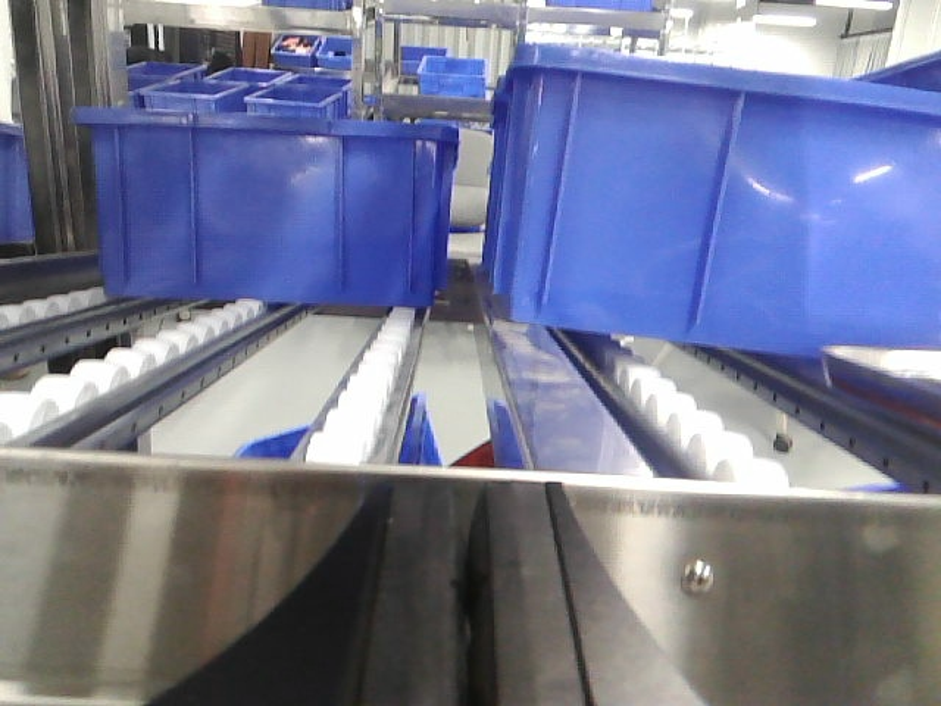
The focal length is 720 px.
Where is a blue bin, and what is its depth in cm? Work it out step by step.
Position in the image: (285, 209)
Edges: (98, 201), (448, 215)
Apparent span = √((448 − 98)² + (215 − 201)²) = 350 px
True span ≈ 32.3 cm
Depth = focal length × true span ÷ apparent span = 720 × 32.3 ÷ 350 = 66.4 cm
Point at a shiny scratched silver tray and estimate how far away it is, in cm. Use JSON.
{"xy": [799, 596], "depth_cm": 19.4}
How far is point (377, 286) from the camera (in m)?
0.709
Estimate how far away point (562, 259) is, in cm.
48.8
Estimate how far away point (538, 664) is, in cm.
7.0
